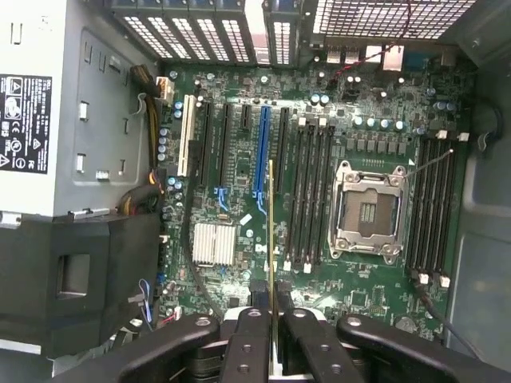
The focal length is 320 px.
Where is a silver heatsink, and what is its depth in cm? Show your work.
Location: (214, 244)
Edge pixels: (193, 242), (235, 245)
Span in pixels = √((235 - 193)² + (245 - 242)²) = 42 px
Real span ≈ 4.5 cm
Distance = focal length × real span / span in pixels = 320 × 4.5 / 42 = 34.3 cm
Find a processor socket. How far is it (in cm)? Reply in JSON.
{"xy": [367, 212], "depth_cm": 32.5}
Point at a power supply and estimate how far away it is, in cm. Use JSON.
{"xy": [40, 104], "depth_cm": 20.7}
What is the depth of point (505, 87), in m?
0.270
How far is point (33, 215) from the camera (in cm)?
21.1
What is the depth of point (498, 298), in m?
0.254
